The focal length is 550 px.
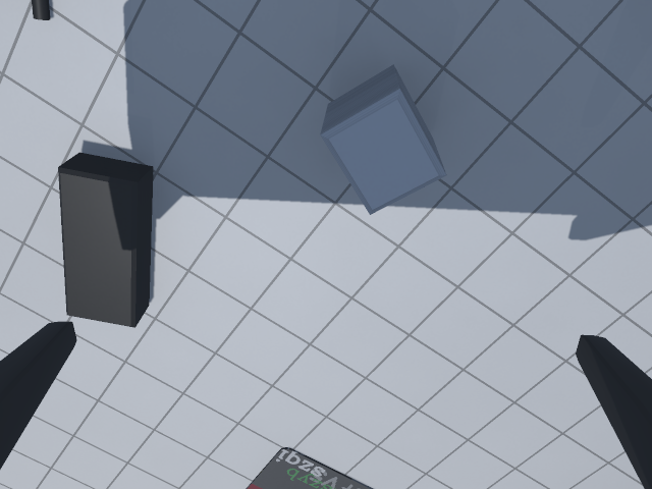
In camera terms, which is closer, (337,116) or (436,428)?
(337,116)

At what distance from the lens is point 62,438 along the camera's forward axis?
0.198m

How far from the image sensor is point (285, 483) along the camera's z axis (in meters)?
0.200

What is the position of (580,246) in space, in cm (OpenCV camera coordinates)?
(6.9, 0.0, 14.9)

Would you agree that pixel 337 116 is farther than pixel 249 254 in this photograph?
No

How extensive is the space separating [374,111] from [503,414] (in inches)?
4.69

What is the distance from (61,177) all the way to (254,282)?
58 mm

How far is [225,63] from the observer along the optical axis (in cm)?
13.2

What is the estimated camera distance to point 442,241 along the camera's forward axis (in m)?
0.151

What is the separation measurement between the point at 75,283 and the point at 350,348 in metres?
0.082

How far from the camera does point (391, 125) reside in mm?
107

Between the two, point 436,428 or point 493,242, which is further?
point 436,428

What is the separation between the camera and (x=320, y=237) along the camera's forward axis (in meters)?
0.153

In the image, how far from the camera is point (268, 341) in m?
0.171

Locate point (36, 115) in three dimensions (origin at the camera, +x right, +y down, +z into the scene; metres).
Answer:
(-0.075, -0.033, 0.141)

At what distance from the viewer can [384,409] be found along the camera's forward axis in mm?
181

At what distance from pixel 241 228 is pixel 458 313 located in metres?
0.068
